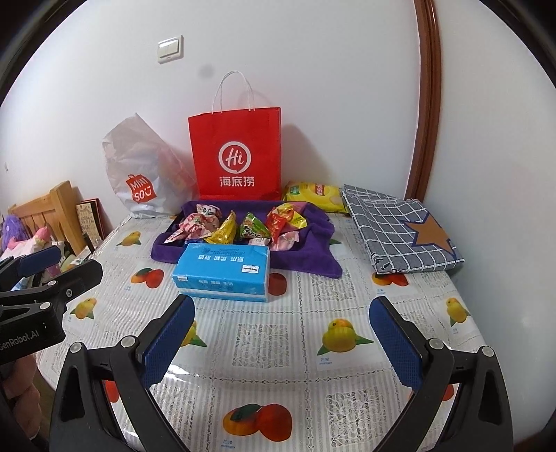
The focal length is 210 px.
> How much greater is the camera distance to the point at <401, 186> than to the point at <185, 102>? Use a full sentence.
From the camera, the point at <401, 186> is more distant than the point at <185, 102> by 0.154 metres.
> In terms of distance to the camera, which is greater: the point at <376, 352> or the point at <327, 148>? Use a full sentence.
Comparing the point at <376, 352> with the point at <327, 148>, the object at greater depth is the point at <327, 148>.
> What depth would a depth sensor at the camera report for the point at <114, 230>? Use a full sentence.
Judging by eye, the point at <114, 230> is 0.505 metres from the camera.
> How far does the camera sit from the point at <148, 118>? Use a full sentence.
Looking through the camera, the point at <148, 118> is about 0.518 metres away.
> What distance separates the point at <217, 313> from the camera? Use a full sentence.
In this image, the depth of the point at <217, 313> is roughly 0.319 metres.
